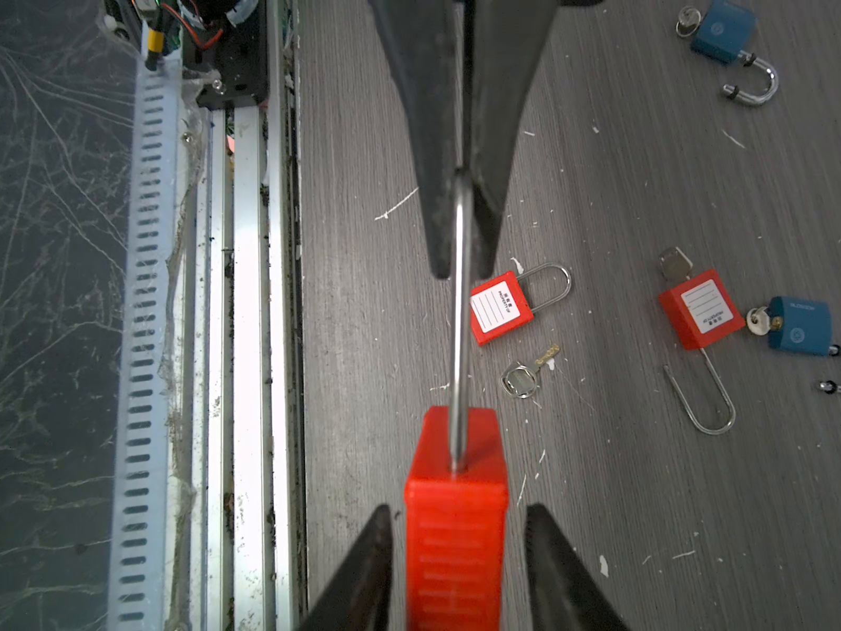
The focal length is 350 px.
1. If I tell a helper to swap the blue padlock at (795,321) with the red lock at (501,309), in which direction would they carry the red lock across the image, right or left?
right
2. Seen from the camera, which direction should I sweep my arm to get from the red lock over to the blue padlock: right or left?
right
